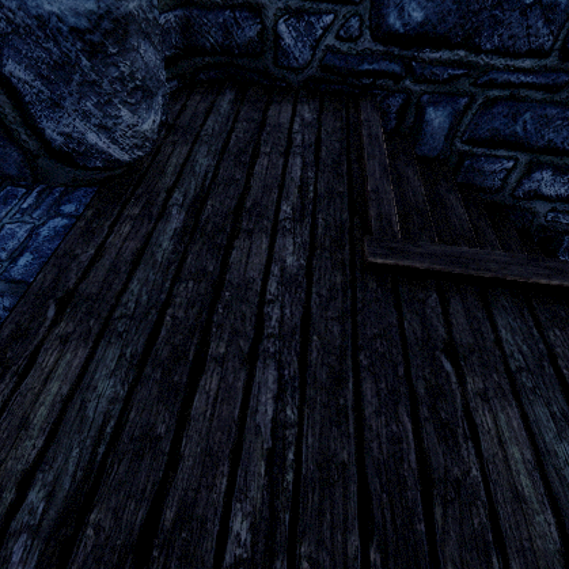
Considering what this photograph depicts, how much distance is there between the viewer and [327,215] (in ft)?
7.33

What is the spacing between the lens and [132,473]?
1.24m

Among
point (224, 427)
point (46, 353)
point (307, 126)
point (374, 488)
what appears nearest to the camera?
point (374, 488)

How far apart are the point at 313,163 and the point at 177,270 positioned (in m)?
1.16

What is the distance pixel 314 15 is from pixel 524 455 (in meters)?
2.93

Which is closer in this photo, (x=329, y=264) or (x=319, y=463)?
(x=319, y=463)

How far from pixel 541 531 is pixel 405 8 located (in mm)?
3052

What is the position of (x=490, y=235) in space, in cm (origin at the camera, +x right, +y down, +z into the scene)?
(151, -36, 328)

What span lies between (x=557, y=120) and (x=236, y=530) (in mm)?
3650

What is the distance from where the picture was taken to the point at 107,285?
5.72 feet

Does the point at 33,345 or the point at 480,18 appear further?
the point at 480,18

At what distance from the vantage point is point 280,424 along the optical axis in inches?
54.9

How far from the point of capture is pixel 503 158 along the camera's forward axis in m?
3.63

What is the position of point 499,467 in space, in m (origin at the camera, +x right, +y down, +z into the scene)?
(0.66, 0.57, 1.37)

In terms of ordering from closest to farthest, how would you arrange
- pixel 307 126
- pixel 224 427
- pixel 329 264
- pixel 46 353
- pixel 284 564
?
pixel 284 564, pixel 224 427, pixel 46 353, pixel 329 264, pixel 307 126

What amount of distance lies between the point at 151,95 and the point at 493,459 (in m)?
2.07

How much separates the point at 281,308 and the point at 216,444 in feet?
2.01

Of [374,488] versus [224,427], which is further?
[224,427]

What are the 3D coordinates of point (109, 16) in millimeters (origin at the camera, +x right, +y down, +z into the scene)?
(-694, -1052, 1681)

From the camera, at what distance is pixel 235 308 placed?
1.73 m

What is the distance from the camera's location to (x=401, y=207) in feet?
9.12

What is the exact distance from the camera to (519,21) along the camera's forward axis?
2964 mm

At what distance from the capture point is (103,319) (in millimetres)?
1623
